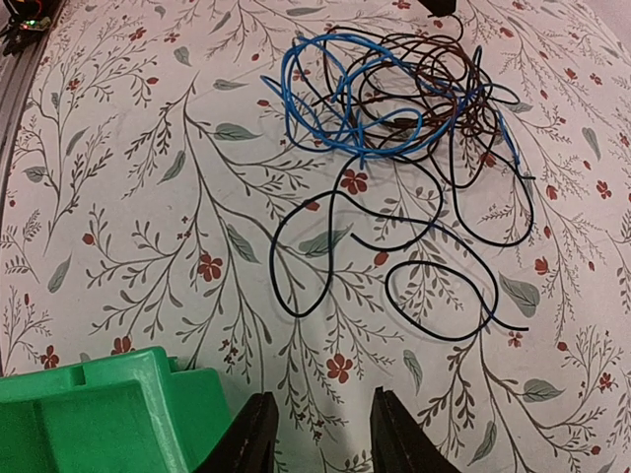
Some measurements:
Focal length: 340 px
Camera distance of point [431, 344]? ~16.4 cm
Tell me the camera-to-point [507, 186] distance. ~19.3 cm
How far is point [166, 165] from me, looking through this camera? ~20.0 cm
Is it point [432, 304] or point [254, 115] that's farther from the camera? Point [254, 115]
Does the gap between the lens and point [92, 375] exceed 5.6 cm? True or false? True
